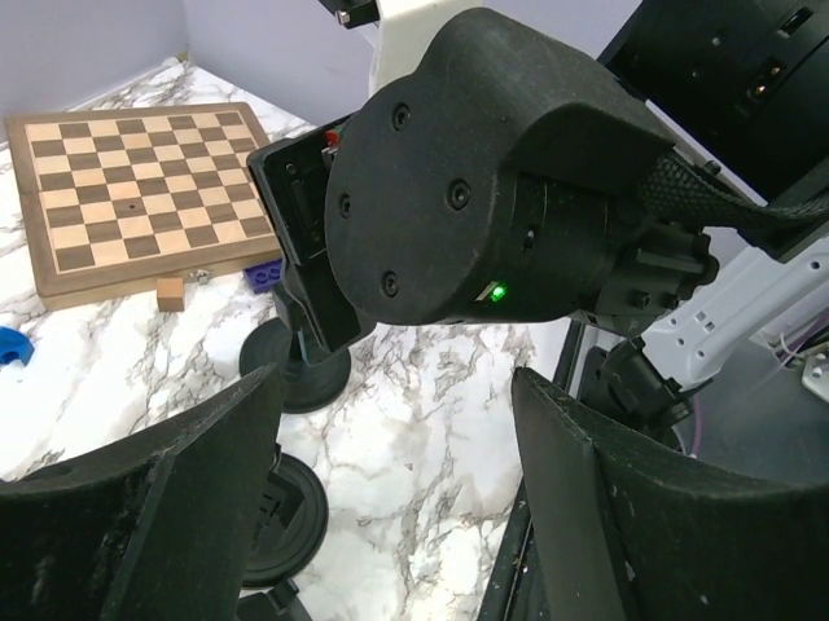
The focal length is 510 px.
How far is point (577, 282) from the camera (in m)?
0.132
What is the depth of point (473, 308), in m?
0.115
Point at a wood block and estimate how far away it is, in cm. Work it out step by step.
Pixel: (169, 287)
Edge pixels: (170, 278), (170, 311)
Span in the image = 311 − 278 = 33 px
Actual span ≈ 3.3 cm
Depth = focal length × actual span ÷ span in the image = 510 × 3.3 ÷ 33 = 51.0 cm
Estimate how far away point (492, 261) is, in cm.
10.5
